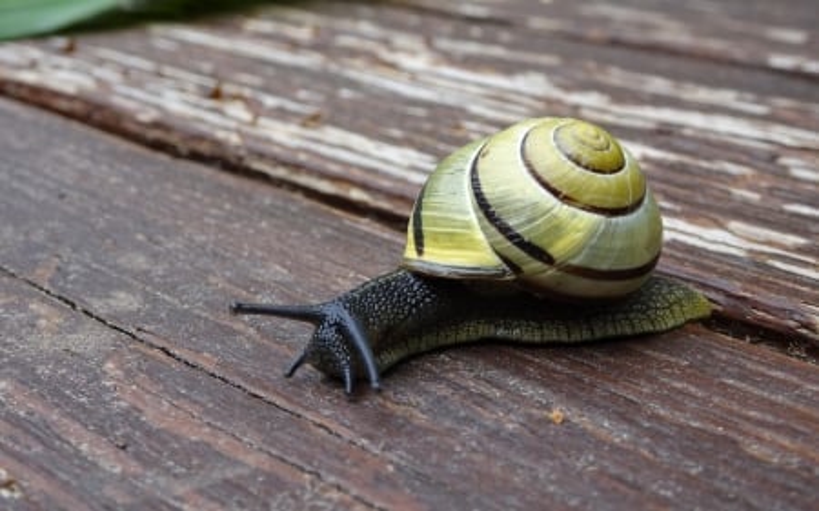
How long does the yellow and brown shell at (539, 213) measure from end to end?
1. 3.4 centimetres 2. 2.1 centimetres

2

